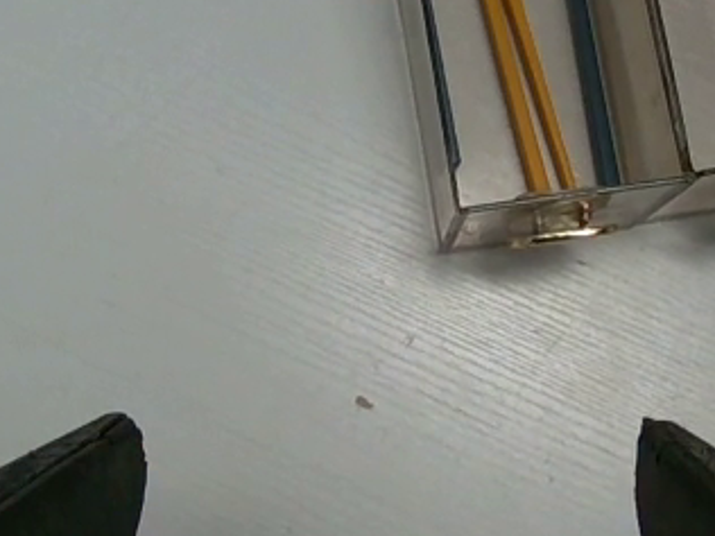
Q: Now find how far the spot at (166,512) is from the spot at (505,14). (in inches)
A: 9.4 inches.
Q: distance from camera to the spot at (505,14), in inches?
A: 14.5 inches.
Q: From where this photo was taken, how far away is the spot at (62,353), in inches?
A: 13.5 inches.
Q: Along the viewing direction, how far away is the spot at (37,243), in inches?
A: 13.8 inches.
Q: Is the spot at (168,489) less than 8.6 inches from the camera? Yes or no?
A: No.
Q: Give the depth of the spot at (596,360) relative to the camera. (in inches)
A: 13.4 inches.
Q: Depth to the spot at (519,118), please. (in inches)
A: 14.0 inches.
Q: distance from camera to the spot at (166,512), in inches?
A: 13.0 inches.
